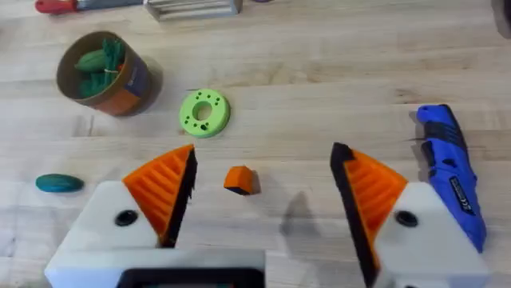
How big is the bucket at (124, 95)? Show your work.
True size ≈ 12.3 cm
Edge pixels: (79, 103), (132, 50)
Apparent size = sqrt((132 - 79)^2 + (103 - 50)^2) = 75 px
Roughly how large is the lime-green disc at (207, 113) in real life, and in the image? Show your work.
True size ≈ 9.1 cm
Edge pixels: (180, 113), (229, 113)
Apparent size = 229 - 180 = 49 px
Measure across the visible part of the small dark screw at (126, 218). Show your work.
True size ≈ 1.0 cm
Edge pixels: (116, 218), (136, 218)
Apparent size = 136 - 116 = 20 px
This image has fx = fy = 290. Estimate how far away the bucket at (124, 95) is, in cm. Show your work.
Depth = focal length * true size / apparent size = 290 * 12.3 / 75 = 47.6 cm
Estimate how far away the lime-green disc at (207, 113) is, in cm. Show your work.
Depth = focal length * true size / apparent size = 290 * 9.1 / 49 = 53.9 cm
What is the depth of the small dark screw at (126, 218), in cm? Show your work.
Depth = focal length * true size / apparent size = 290 * 1.0 / 20 = 14.5 cm
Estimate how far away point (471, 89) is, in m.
0.443
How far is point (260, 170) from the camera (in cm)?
47.8
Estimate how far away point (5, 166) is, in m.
0.599
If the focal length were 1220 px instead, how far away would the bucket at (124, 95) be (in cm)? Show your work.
Depth = focal length * true size / apparent size = 1220 * 12.3 / 75 = 200.1 cm
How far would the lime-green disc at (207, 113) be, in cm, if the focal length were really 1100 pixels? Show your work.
Depth = focal length * true size / apparent size = 1100 * 9.1 / 49 = 204.3 cm
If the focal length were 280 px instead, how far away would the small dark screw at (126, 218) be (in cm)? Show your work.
Depth = focal length * true size / apparent size = 280 * 1.0 / 20 = 14.0 cm
